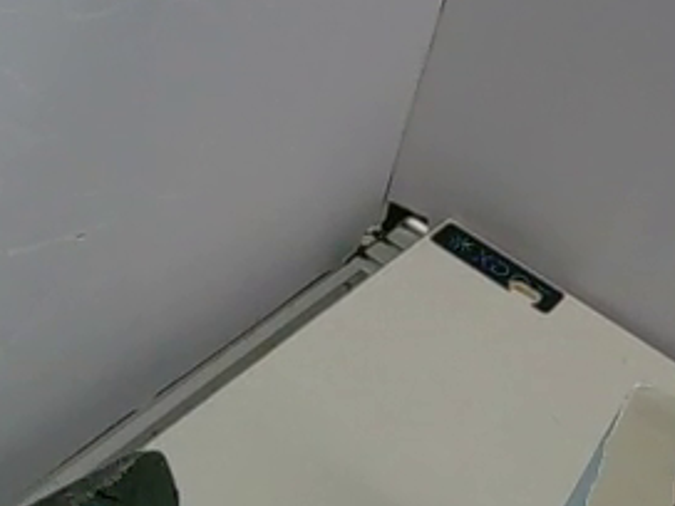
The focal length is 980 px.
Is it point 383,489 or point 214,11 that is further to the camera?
point 383,489

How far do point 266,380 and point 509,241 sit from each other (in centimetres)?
24.6

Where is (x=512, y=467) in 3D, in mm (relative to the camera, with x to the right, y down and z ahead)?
(111, 136, 600)

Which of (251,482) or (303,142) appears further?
(303,142)

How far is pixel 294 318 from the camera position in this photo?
696 mm

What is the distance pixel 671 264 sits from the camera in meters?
0.689

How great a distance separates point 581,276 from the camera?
0.737 metres

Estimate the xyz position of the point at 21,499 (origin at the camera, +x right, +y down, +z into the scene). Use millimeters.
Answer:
(-176, 139, 557)

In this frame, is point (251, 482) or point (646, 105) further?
point (646, 105)

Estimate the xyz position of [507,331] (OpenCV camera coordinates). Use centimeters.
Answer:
(12.4, 5.7, 69.9)

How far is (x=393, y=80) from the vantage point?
691 mm

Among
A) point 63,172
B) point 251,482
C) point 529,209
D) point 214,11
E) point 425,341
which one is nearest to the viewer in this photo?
point 63,172

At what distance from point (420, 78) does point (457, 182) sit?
3.33 inches

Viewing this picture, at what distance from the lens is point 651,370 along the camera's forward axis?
69.9cm

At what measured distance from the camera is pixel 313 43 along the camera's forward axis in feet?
1.884

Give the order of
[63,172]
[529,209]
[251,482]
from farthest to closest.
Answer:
[529,209] → [251,482] → [63,172]

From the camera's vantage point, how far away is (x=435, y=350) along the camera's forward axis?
0.669 m

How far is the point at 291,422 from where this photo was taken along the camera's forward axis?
594 millimetres

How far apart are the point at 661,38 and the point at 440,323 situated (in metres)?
0.241

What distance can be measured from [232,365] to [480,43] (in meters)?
0.283

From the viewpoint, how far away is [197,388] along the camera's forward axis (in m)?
0.637

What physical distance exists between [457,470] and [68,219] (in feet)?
0.896

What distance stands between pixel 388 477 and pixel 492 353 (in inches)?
5.69
